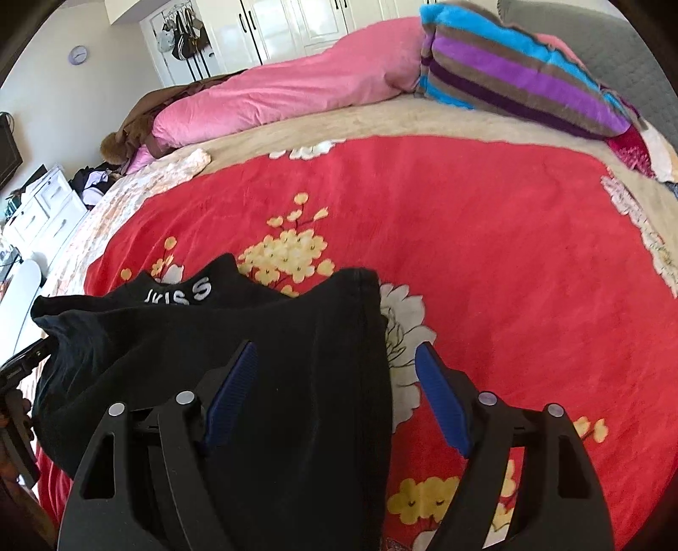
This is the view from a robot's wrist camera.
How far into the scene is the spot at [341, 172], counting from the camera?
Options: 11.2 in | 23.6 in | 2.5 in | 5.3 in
11.2 in
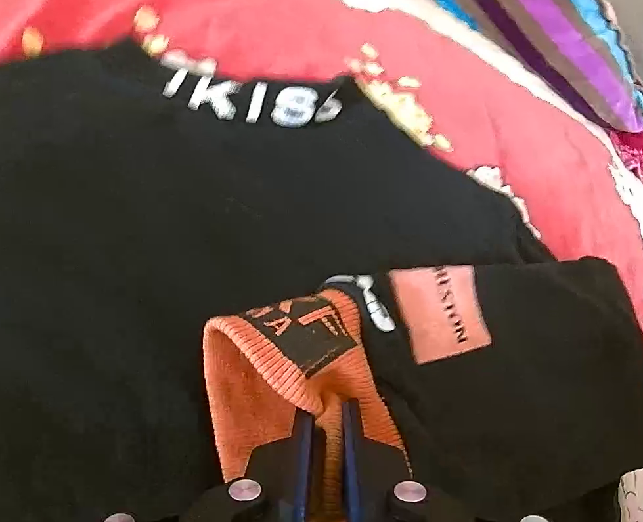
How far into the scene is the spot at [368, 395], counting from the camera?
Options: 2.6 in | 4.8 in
4.8 in
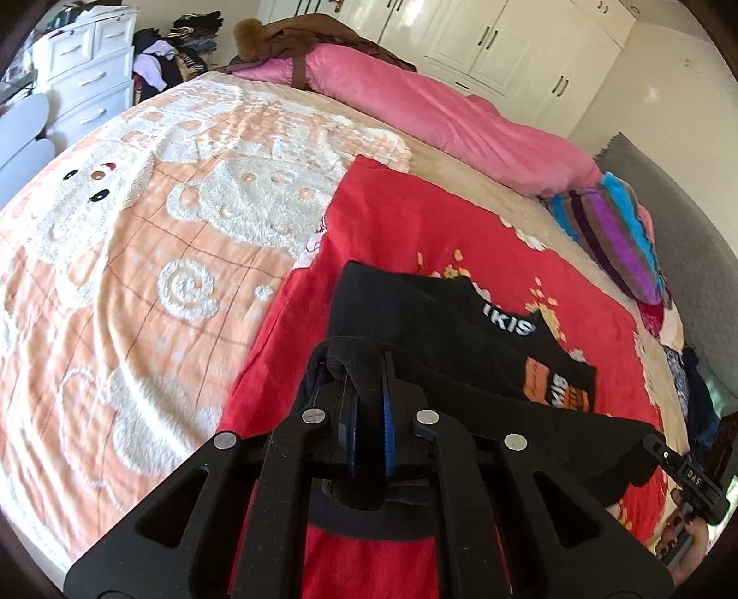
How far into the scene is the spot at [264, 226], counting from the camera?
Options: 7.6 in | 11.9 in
11.9 in
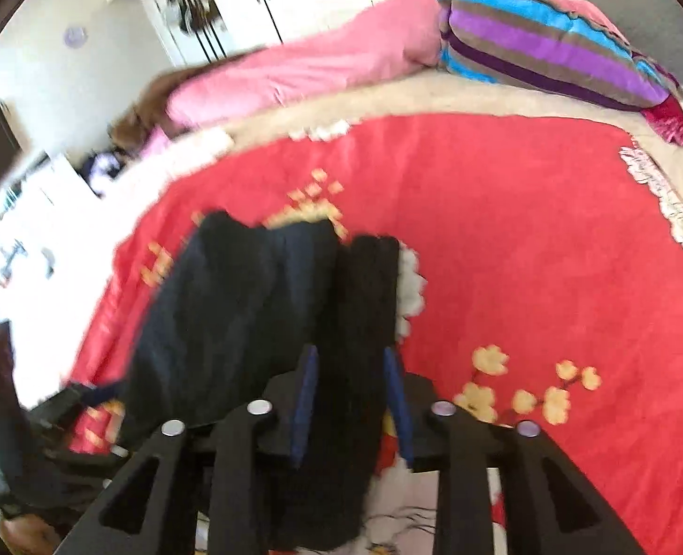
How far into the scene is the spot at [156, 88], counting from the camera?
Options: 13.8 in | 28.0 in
28.0 in
